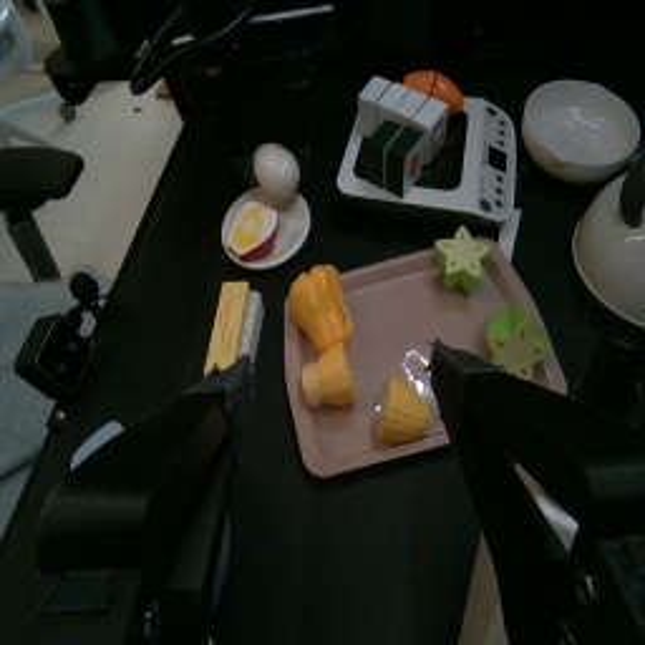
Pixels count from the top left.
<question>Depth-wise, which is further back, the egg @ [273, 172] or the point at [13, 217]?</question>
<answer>The point at [13, 217]</answer>
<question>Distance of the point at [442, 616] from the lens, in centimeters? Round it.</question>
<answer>28 cm</answer>
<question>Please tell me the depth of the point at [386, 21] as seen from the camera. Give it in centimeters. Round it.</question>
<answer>58 cm</answer>
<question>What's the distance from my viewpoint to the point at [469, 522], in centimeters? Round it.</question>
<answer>31 cm</answer>
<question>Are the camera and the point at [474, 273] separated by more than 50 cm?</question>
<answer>No</answer>
